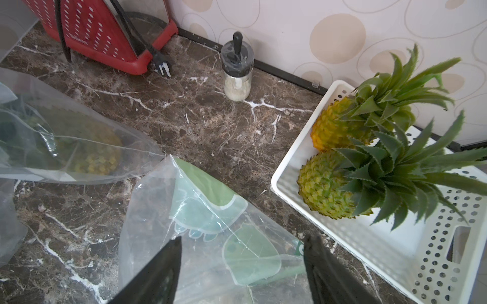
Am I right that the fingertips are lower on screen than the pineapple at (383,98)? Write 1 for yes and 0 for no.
1
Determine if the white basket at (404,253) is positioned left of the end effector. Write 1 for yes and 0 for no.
0
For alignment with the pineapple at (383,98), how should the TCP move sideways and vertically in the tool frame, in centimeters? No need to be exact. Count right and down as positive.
+18, -5
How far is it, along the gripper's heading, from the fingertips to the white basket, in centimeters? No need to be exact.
16
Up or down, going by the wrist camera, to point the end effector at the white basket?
down
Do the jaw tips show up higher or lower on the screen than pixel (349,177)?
lower
